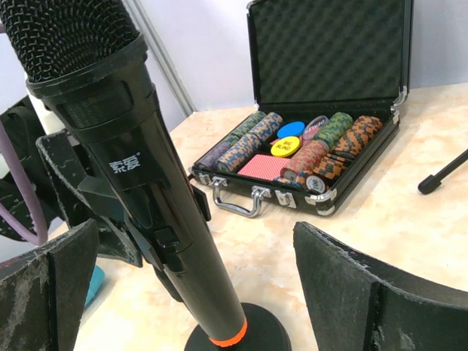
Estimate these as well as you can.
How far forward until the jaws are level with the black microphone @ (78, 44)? About 0.043 meters
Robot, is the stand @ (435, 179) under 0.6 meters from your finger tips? Yes
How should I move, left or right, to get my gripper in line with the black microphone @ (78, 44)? Left
